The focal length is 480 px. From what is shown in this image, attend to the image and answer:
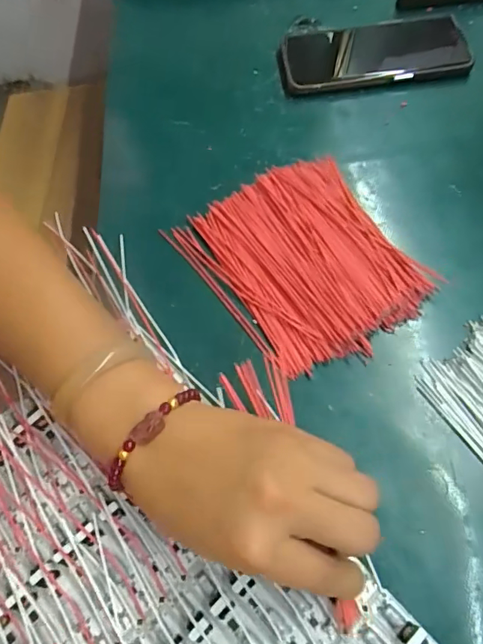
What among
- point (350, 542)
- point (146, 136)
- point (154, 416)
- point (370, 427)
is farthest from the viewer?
point (146, 136)

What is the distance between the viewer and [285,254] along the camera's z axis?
336 millimetres

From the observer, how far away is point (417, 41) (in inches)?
16.75

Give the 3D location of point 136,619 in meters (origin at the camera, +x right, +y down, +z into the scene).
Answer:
(-0.056, 0.157, 0.253)

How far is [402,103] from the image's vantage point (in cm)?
41.5

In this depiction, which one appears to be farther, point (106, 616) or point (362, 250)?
point (362, 250)

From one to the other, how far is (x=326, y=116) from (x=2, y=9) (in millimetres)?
1308

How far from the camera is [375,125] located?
403 mm

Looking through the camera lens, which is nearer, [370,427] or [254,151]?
[370,427]

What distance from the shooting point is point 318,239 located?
1.110 feet

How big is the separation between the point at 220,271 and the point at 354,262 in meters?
0.094

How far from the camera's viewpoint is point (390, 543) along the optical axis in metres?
0.264

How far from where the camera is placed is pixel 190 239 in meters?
0.359

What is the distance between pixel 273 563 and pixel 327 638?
0.279 ft

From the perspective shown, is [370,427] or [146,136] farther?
[146,136]

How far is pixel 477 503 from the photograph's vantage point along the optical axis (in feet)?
0.892

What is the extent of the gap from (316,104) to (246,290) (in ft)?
0.661

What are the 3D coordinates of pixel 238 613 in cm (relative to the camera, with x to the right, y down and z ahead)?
(-0.1, 15.1, 25.0)

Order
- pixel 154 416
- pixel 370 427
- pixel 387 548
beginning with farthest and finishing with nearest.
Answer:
1. pixel 370 427
2. pixel 387 548
3. pixel 154 416

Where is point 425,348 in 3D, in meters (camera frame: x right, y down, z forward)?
(0.119, 0.017, 0.311)

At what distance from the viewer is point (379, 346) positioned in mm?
318

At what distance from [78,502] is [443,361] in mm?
239

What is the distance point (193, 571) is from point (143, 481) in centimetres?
7.0
